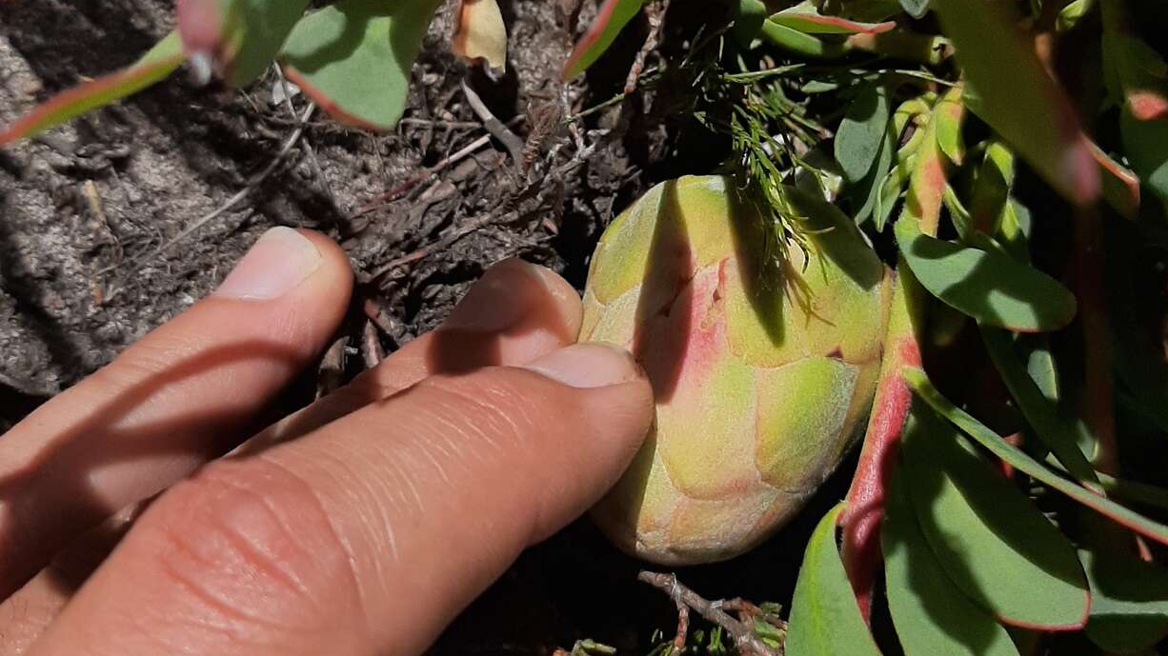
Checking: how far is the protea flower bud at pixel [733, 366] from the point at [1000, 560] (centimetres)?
4.2 centimetres
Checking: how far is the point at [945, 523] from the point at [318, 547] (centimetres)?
6.9 centimetres
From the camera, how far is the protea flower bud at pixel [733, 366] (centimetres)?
19.6 centimetres
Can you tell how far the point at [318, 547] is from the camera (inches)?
6.4 inches
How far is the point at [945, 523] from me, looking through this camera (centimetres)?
17.4 centimetres
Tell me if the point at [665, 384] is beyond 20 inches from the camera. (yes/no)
no
